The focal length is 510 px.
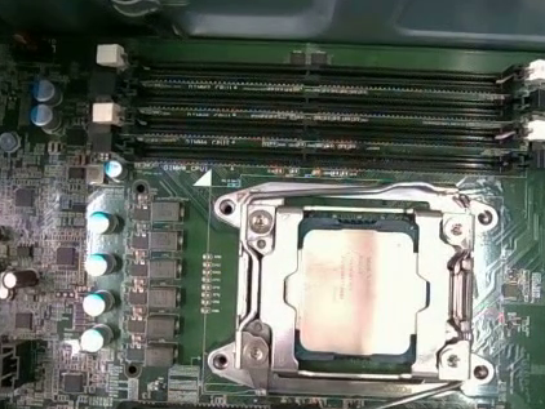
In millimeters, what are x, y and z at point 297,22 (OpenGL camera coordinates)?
(9, 65, -184)

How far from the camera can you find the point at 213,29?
19.1 cm

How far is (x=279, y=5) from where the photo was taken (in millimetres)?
174

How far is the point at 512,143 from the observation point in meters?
0.182

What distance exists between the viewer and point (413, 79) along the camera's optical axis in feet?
0.618

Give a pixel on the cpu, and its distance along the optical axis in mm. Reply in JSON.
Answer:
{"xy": [357, 294], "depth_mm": 177}

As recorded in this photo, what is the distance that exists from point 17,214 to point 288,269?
0.101m

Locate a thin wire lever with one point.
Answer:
(398, 401)

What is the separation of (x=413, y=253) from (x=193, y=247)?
3.10 inches

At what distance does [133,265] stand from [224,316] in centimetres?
3.8

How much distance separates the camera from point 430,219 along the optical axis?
18.1cm

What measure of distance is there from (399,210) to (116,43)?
0.120 m

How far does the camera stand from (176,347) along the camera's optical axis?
0.182m

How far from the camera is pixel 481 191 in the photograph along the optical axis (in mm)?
188

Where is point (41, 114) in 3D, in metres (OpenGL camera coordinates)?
(-0.082, 0.032, -0.181)

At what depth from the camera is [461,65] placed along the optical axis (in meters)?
0.190
